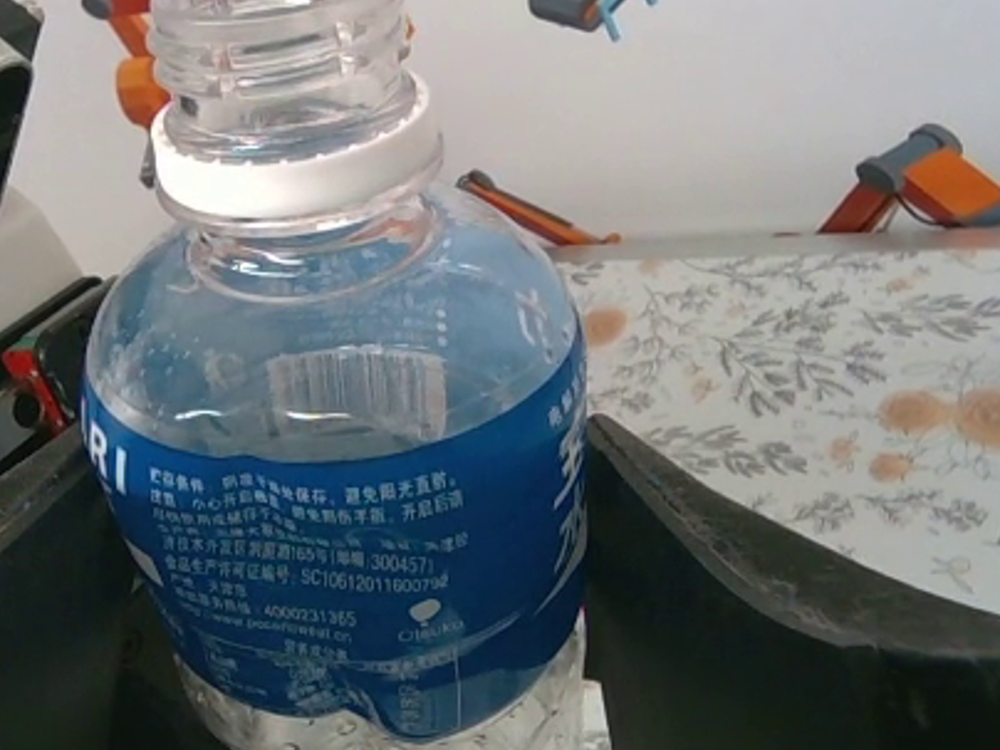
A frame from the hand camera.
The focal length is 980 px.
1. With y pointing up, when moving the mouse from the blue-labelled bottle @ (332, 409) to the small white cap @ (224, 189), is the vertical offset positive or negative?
Positive
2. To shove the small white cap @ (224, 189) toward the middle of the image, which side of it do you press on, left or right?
Left
